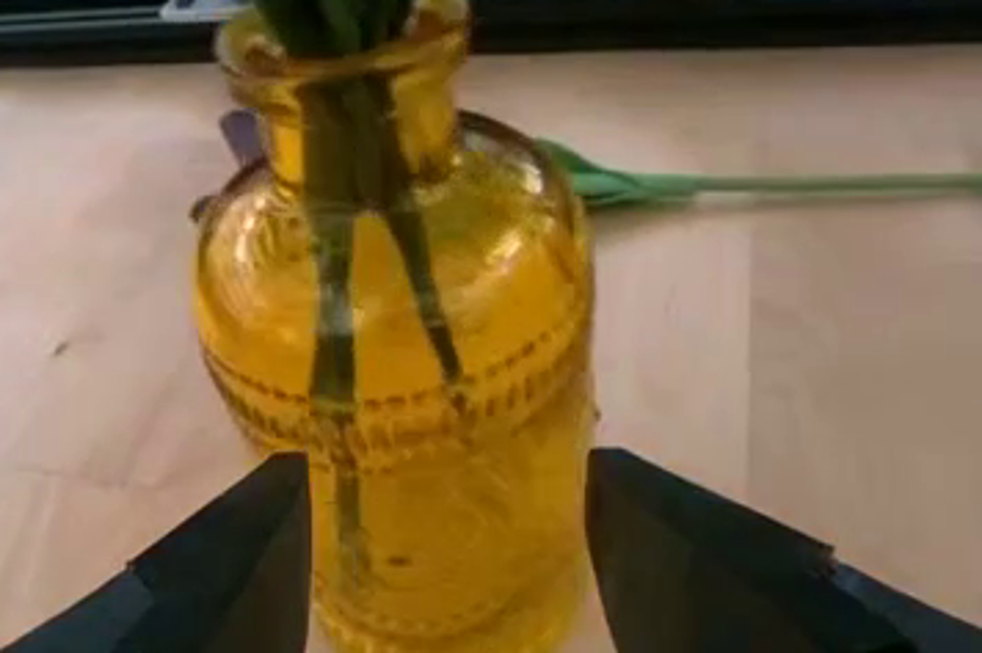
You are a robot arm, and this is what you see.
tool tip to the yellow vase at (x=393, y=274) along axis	0.022 metres
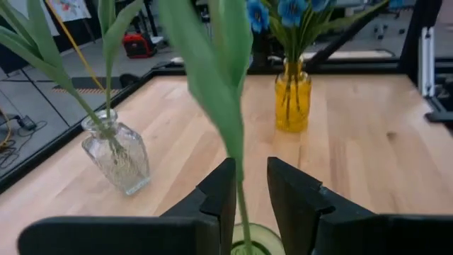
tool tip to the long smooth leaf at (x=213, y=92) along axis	0.012 metres
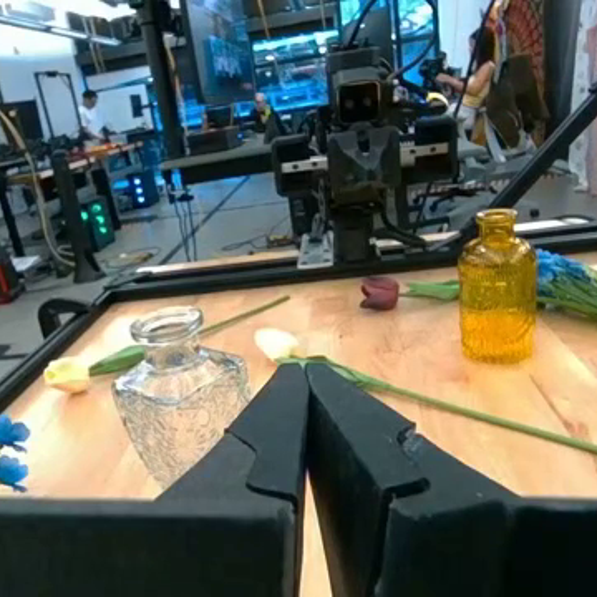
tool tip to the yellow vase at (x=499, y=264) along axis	0.336 metres
